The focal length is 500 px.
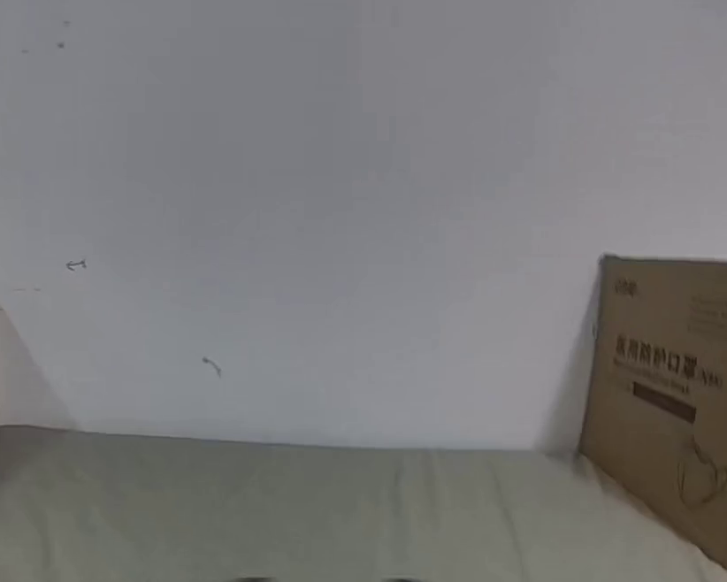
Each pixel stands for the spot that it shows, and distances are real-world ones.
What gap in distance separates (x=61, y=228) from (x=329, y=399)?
0.75 metres

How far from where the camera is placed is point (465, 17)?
1102mm

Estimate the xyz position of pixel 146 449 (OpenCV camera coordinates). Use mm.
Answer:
(-461, 327, 961)

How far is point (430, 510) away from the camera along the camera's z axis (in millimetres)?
802

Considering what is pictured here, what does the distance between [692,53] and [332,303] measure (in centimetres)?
125.0

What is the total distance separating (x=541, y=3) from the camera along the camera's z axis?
44.04 inches

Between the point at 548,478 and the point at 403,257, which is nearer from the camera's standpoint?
the point at 548,478

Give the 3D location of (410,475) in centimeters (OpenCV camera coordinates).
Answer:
(9.8, 36.6, 95.6)

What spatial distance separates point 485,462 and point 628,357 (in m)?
0.40

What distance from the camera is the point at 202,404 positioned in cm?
108.9

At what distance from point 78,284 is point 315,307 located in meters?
0.56

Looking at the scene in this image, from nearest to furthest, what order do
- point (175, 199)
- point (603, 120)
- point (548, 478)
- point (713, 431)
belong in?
point (713, 431)
point (548, 478)
point (175, 199)
point (603, 120)

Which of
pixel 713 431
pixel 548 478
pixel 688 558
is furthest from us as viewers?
pixel 548 478

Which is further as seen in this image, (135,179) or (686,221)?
(686,221)

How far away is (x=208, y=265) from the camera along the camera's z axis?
3.536 ft

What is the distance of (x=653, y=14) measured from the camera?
1.15 m

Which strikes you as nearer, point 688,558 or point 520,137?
point 688,558

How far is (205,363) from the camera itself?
108.7cm

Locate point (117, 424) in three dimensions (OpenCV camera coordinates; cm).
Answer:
(-58.5, 30.3, 106.7)

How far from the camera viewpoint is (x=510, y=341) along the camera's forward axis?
1166 millimetres

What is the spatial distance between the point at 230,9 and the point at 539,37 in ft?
2.42

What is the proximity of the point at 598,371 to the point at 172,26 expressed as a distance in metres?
1.31

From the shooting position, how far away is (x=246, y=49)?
1.05m
